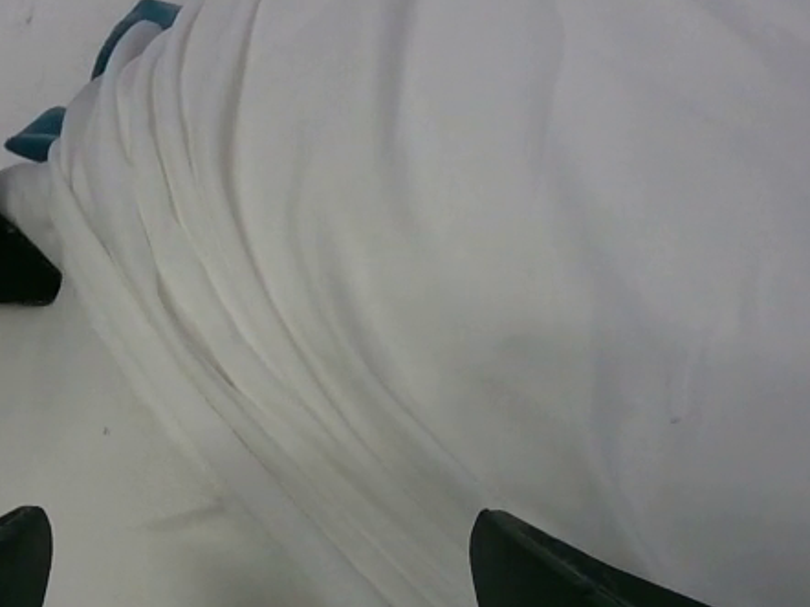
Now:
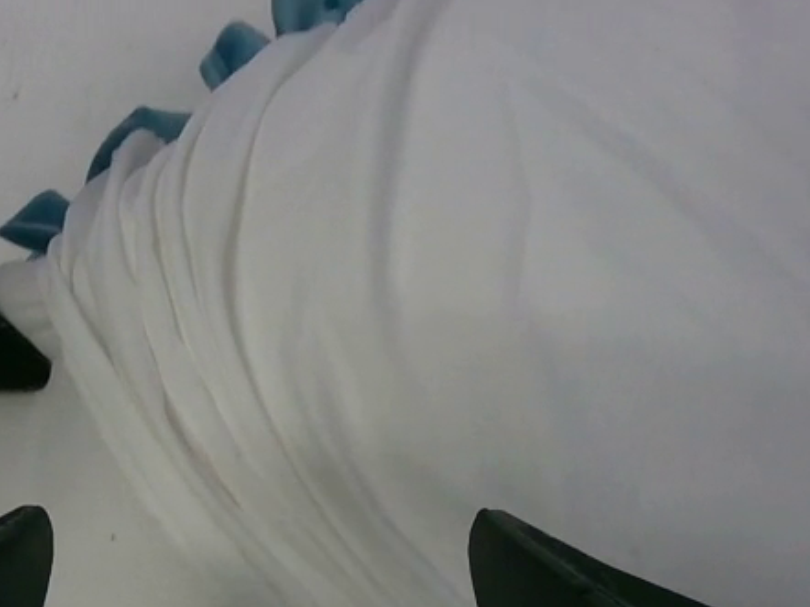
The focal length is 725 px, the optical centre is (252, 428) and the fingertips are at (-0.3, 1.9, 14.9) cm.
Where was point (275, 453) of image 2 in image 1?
[274, 330]
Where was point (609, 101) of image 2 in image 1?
out of view
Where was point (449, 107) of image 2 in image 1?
out of view
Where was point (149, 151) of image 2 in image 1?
[149, 37]
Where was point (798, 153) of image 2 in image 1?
out of view
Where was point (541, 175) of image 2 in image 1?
[572, 11]
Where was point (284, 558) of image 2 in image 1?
[284, 447]
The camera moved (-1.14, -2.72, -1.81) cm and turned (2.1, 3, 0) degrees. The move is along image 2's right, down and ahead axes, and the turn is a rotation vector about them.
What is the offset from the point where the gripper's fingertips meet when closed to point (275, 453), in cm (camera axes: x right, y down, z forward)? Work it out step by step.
In image 1: (274, 330)
Lens distortion: small
Corrected for the turn = (274, 330) rotated by (-2.1, -3, 0) degrees = (236, 357)
Shift in y = 357 - 453 = -96 px
Pixels from centre = 357 - 428 = -71 px
Depth = (focal length * move down - pixels from centre * move ahead) / shift = (725 * (-2.72) - (-71) * (-1.81)) / (-96) = (-1972 - 128.51) / (-96) = -2100.51 / (-96) = 21.9 cm
Right of the camera = (x - centre x) * depth / focal length = (275 - 252) * 21.9 / 725 = 0.7 cm
Down from the camera = (y - centre y) * depth / focal length = (453 - 428) * 21.9 / 725 = 0.8 cm
From the fingertips = (right, down, depth) - fingertips = (0.7, 0.8, 21.9) - (-0.3, 1.9, 14.9) = (1.0, -1.1, 7.0) cm
Between the fingers? no
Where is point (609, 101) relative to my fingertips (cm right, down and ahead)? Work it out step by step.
In image 1: out of view, so can't triangulate
Estimated depth ≈ 19.5 cm
Right of the camera ≈ 9.8 cm
Down from the camera ≈ -9.0 cm
From the fingertips = (right, down, depth) - fingertips = (9.8, -9.0, 19.5) - (-0.3, 1.9, 14.9) = (10.1, -10.9, 4.6) cm
Between the fingers? no
